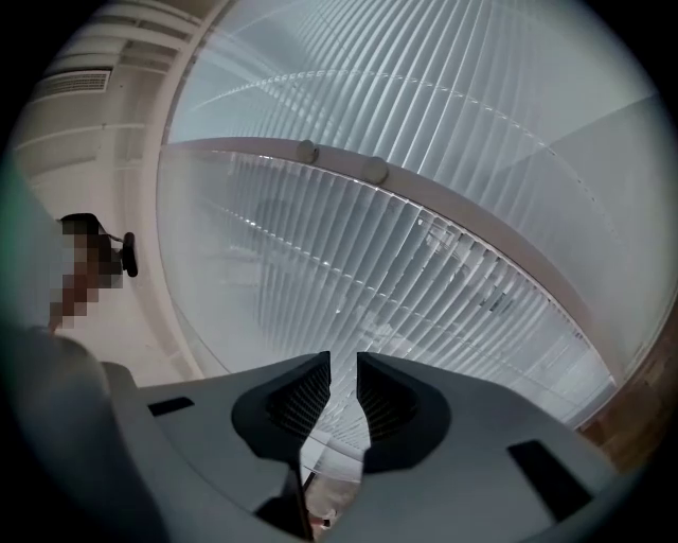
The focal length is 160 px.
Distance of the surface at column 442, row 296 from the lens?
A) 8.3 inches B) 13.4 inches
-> A
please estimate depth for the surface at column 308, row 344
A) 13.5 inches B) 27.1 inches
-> A
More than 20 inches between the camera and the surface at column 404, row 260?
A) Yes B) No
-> B
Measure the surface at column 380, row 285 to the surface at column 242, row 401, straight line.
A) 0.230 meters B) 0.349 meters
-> A
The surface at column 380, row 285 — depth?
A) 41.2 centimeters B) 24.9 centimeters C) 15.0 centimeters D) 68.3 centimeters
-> B
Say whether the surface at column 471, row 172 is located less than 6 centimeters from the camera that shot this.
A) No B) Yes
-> A
